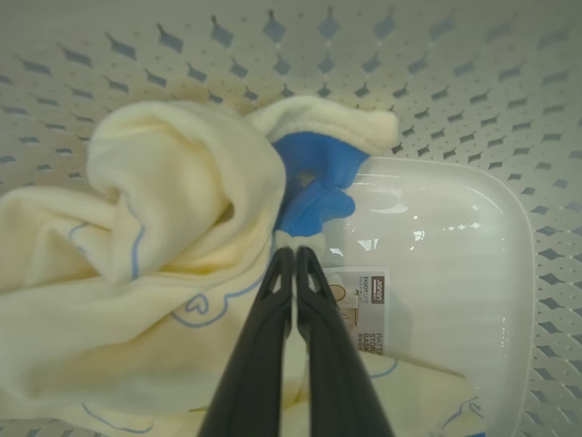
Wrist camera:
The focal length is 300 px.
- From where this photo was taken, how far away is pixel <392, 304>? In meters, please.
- 0.163 metres, roughly.
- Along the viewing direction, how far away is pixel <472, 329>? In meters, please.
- Roughly 0.160 metres.
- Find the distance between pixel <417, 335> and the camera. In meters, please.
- 0.164 metres from the camera.
